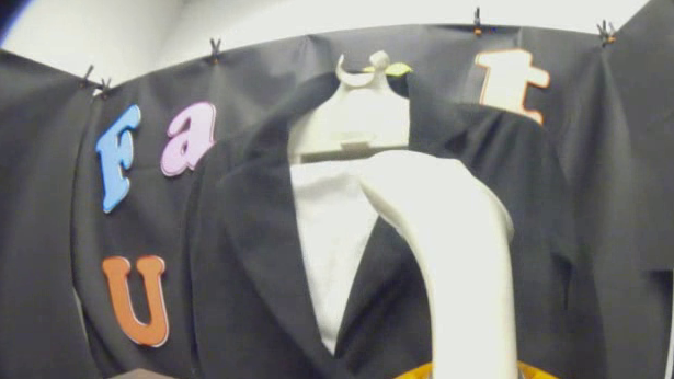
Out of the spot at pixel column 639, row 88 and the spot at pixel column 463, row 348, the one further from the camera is the spot at pixel column 639, row 88.
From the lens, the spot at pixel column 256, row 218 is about 33 centimetres away.
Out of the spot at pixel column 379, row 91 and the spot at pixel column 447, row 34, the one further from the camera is the spot at pixel column 447, row 34.
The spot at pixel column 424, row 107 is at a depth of 33 centimetres.
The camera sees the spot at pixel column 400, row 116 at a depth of 35 centimetres.
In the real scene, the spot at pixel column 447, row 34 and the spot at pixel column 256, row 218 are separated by 82 centimetres, point to point.
